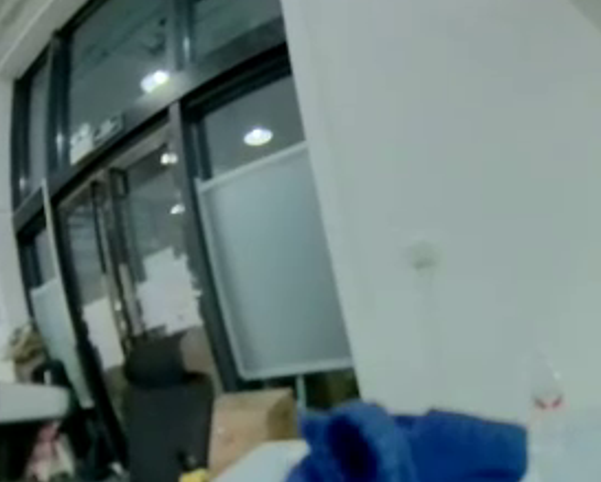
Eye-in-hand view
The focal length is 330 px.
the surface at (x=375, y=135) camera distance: 1.4 m.
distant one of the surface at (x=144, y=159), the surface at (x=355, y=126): The surface at (x=144, y=159).
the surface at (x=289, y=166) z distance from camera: 2.0 m.
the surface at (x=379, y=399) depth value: 1.3 m.
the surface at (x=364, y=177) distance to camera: 1.4 m.
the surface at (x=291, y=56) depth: 1.6 m.
